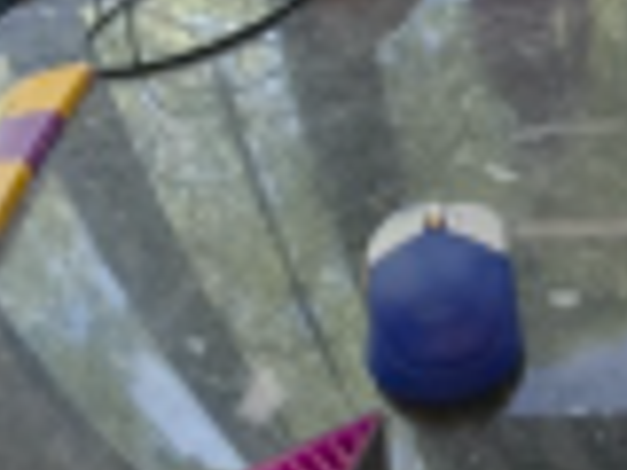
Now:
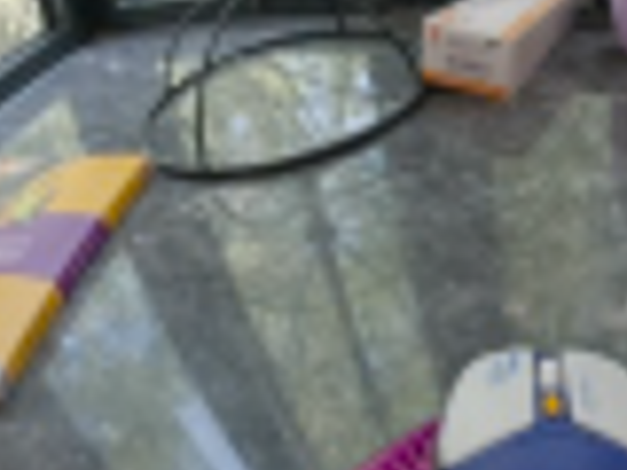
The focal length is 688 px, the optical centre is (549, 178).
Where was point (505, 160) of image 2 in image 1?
[376, 29]
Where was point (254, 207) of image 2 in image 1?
[177, 88]
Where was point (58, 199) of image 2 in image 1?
[19, 105]
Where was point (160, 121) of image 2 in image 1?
[96, 40]
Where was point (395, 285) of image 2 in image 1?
[290, 115]
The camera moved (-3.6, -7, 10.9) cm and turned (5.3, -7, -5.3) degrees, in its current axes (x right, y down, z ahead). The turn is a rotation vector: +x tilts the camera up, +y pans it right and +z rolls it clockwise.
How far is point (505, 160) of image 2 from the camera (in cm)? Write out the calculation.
Match in image 1: (376, 29)
Lens distortion: too large to triangulate
Estimated depth ~ 44.5 cm
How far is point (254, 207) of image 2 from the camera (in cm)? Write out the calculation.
Match in image 1: (177, 88)
Lens distortion: too large to triangulate
Estimated depth ~ 41.9 cm
